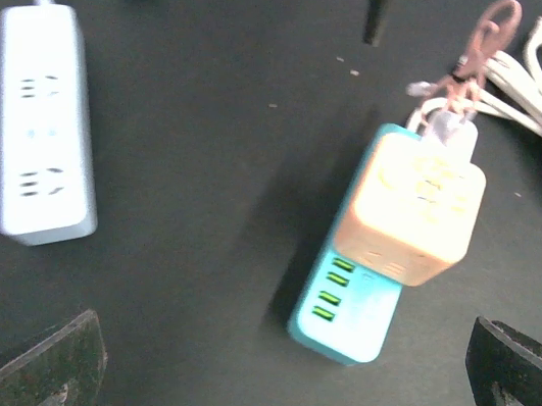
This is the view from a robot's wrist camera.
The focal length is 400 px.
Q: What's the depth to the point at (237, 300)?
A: 249 millimetres
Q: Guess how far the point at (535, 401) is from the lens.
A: 68 millimetres
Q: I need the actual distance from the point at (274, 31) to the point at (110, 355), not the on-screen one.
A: 276 millimetres
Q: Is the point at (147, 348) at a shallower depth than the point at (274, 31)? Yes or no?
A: yes
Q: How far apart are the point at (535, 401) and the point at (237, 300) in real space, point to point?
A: 195 millimetres
